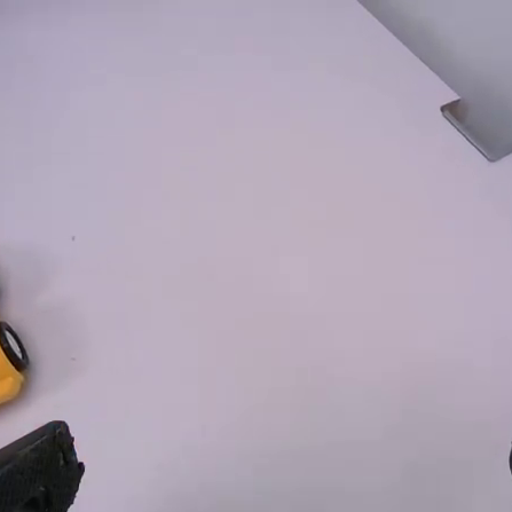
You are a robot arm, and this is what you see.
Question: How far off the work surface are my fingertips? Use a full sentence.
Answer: The tool tip's height over the work surface is 13.9cm.

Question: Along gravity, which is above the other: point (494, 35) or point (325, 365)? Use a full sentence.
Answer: The one that's higher is point (494, 35).

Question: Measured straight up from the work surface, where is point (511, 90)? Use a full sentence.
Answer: Point (511, 90) is 1.9cm above the work surface.

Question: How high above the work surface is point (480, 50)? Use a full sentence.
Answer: Relative to the work surface, the height of point (480, 50) is 2.6cm.

